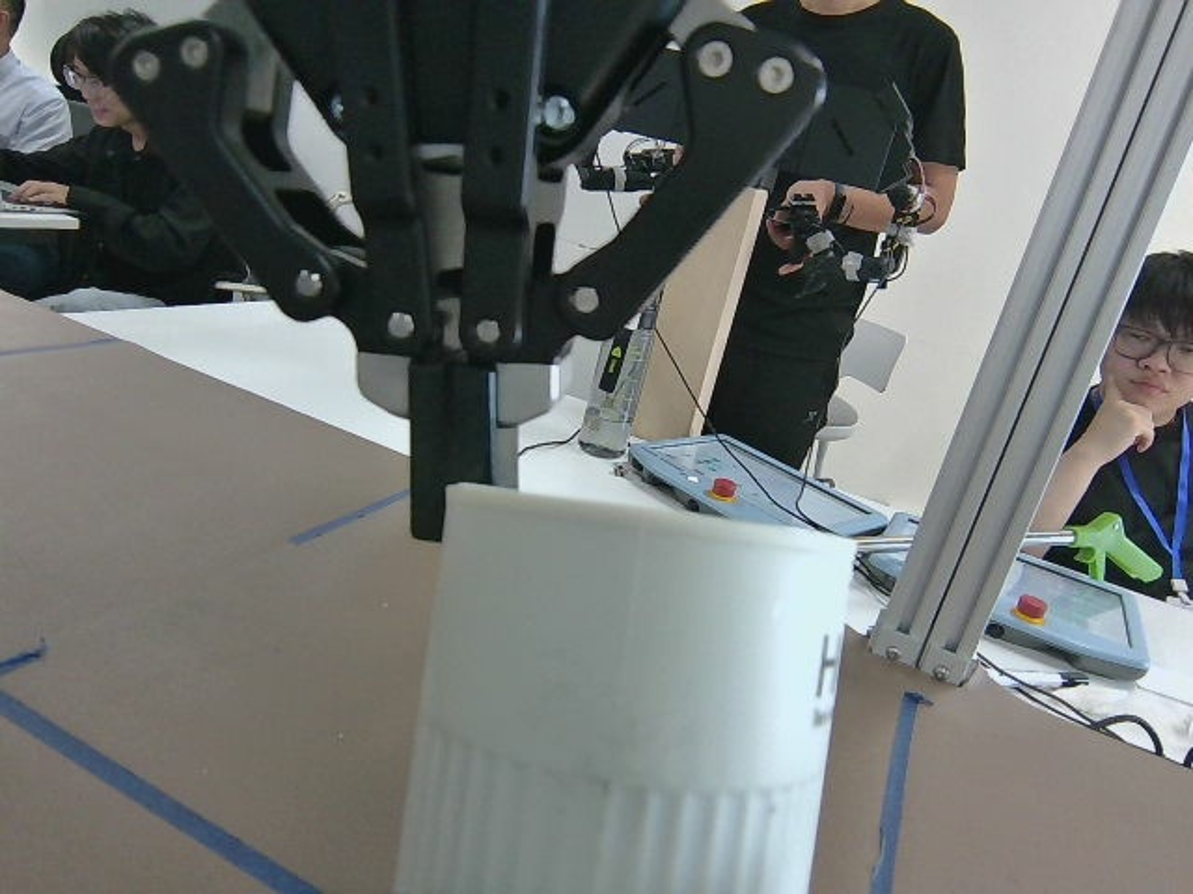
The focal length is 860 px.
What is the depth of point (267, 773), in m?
0.38
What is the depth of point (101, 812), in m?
0.34
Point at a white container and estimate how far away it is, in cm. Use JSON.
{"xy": [630, 680], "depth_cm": 11.0}
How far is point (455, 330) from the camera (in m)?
0.16
